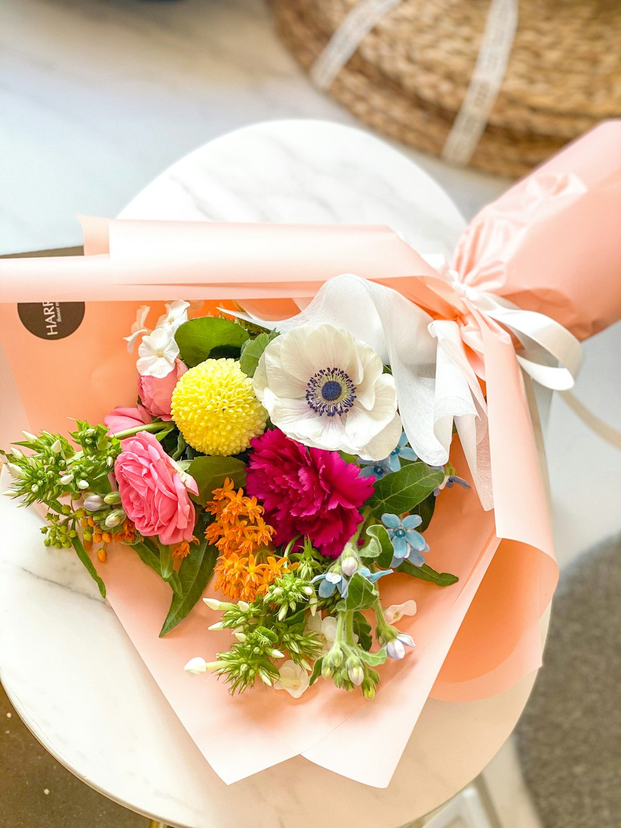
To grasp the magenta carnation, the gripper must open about 7 centimeters.
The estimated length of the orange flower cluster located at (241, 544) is 6 centimeters.
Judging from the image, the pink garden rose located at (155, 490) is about 6 centimeters long.
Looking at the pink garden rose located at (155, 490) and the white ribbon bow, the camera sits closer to the pink garden rose.
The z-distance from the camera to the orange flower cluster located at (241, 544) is 57 centimeters.
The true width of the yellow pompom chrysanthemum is 5 centimeters.
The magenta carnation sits 56 centimeters from the camera.
